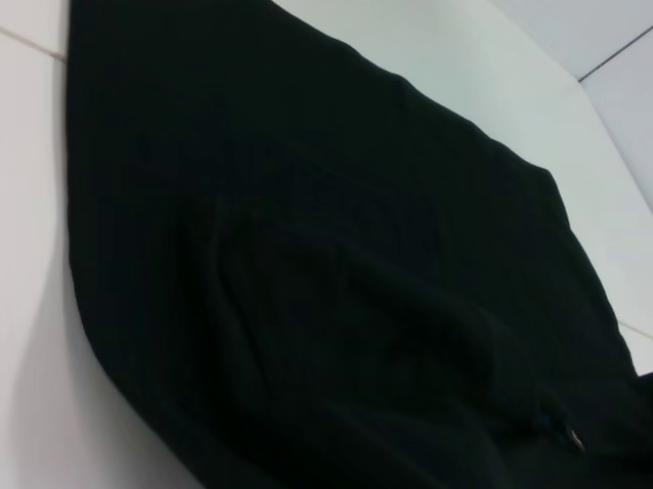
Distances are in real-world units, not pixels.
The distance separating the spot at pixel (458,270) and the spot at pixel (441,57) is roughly 0.313 meters.
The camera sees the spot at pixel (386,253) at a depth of 0.380 meters.
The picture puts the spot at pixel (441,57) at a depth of 0.660 meters.
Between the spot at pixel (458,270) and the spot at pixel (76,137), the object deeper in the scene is the spot at pixel (458,270).
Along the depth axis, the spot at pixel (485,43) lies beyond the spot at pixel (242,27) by 0.406 meters.
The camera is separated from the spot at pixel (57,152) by 0.254 meters.
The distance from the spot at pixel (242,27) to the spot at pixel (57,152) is 0.190 meters.
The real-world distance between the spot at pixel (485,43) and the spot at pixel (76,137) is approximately 0.663 meters.
